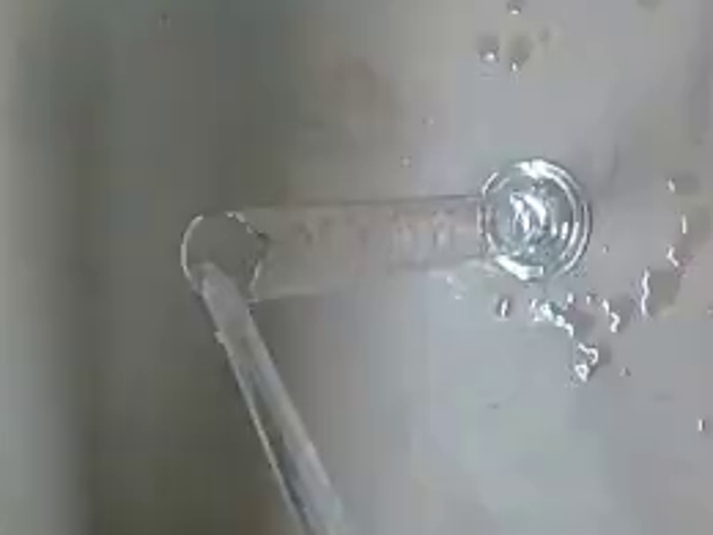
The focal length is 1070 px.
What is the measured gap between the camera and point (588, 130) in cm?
51.3

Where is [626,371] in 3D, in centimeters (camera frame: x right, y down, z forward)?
(13.4, 5.1, 51.2)

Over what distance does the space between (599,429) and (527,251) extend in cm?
9.7

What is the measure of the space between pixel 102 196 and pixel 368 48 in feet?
0.70

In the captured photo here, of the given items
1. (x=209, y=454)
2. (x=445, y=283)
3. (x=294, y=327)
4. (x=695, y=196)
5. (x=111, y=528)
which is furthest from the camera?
(x=111, y=528)

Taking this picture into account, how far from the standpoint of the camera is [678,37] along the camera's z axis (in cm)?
48.5

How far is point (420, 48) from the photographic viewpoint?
1.837 ft

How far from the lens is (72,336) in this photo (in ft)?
2.37

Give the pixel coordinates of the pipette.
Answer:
(338, 517)

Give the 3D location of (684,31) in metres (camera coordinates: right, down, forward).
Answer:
(0.151, -0.108, 0.483)

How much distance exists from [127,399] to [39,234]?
0.12m

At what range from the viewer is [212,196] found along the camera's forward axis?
2.118 feet

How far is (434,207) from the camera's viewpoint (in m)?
0.54

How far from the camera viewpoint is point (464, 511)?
0.57 meters

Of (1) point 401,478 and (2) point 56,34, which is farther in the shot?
(2) point 56,34

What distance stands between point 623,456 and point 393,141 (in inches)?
8.07

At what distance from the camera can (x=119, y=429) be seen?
708mm

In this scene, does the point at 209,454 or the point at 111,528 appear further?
the point at 111,528
